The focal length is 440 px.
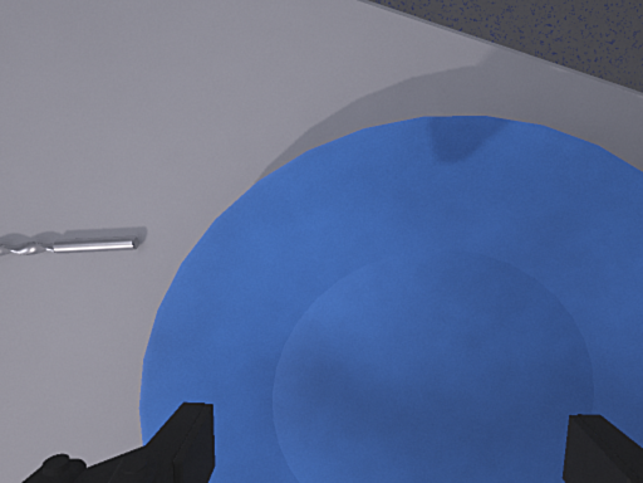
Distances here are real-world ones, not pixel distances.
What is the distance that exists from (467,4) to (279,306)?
41.16 inches

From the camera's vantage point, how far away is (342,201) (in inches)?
7.27

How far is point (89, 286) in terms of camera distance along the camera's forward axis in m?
0.21

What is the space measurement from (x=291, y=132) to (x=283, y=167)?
2.7 centimetres

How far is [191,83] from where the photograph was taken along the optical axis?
0.19 metres

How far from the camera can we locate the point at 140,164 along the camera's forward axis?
0.646ft

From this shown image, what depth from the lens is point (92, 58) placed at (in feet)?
0.62

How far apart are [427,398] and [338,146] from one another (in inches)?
4.99

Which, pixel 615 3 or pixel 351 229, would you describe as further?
pixel 615 3

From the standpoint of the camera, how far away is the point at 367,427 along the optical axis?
21.5 centimetres

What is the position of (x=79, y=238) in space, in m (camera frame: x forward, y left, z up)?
(0.203, 0.111, 0.001)

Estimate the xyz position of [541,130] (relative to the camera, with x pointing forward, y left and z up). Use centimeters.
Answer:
(17.1, -8.5, 4.3)

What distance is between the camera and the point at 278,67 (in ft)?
0.62

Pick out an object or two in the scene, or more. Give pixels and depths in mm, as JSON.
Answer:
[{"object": "plate", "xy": [411, 308], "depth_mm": 204}]

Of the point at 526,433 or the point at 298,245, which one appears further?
the point at 526,433

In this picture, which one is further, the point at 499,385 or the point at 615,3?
the point at 615,3

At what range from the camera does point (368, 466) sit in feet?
0.72

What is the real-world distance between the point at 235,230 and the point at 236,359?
62mm
